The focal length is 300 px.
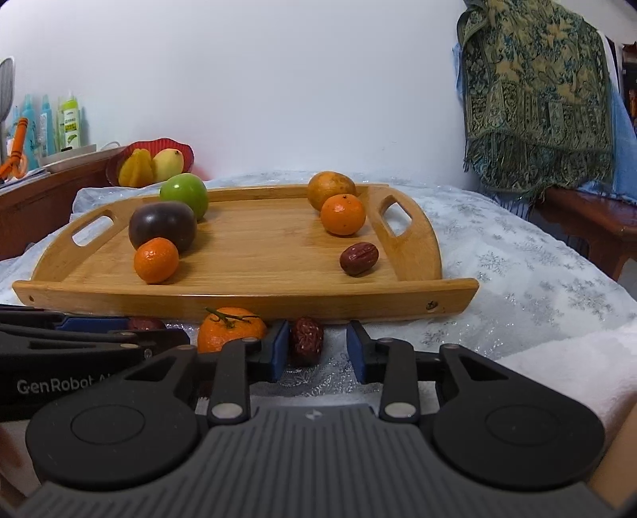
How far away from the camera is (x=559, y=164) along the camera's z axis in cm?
56.6

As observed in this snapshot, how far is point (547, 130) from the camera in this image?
1.816 feet

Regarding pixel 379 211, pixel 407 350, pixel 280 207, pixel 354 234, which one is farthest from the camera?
pixel 280 207

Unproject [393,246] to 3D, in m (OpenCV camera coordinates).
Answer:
(0.065, -0.006, 0.242)

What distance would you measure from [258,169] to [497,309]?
68.5 centimetres

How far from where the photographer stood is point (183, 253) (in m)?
0.252

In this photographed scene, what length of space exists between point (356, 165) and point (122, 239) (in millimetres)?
602

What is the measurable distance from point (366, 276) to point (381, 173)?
1.975 feet

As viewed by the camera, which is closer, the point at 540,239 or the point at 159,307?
the point at 159,307

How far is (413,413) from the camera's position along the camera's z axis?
0.183 ft

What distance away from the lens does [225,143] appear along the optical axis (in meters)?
0.721

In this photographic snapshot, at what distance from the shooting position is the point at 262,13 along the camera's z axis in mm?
574

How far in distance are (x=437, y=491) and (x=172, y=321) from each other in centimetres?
18.1

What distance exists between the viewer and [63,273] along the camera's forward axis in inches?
8.29

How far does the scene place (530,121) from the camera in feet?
1.831

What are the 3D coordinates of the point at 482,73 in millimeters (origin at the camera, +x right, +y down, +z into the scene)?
(442, -477, 584)

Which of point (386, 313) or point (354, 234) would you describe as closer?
point (386, 313)

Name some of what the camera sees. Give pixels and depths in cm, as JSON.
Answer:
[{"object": "stemmed mandarin", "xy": [231, 328], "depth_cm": 14.3}, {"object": "bamboo tray", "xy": [238, 297], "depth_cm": 16.4}]
